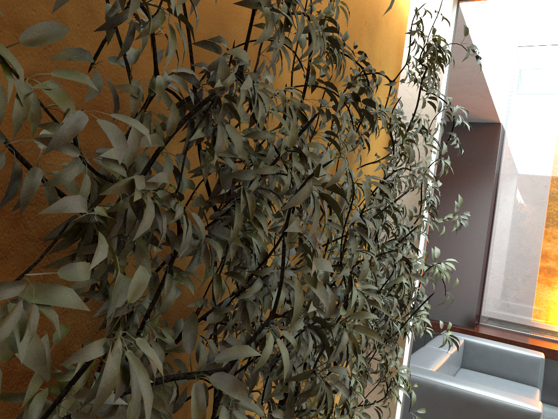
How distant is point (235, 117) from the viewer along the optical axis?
990 mm

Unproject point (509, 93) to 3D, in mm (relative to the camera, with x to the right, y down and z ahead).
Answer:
(2857, -1437, 5997)

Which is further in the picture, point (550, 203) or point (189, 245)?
point (550, 203)

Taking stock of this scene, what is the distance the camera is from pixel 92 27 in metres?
1.03

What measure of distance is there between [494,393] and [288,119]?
2.63 metres

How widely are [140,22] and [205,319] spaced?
0.71 meters

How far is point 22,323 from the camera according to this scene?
487 mm

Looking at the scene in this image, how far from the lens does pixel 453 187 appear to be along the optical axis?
5770 mm

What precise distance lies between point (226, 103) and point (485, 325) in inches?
230

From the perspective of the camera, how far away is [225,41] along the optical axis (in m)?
1.05

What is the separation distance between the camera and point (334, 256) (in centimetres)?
200

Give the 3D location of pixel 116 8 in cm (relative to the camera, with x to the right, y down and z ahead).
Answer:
(-29, -36, 87)

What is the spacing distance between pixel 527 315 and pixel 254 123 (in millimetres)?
5551

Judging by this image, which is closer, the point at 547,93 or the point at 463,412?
the point at 463,412

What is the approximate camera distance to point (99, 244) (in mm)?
501

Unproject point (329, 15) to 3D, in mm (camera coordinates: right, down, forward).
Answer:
(133, -514, 1279)

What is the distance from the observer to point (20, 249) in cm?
95

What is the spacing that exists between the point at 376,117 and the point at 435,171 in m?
1.37

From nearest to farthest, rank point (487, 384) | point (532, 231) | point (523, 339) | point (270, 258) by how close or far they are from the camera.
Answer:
point (270, 258), point (487, 384), point (523, 339), point (532, 231)

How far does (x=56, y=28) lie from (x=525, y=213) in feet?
20.0

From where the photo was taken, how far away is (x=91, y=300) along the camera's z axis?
1.11 m

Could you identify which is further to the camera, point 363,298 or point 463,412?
point 463,412

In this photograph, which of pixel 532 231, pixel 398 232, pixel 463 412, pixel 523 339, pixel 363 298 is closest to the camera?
pixel 363 298
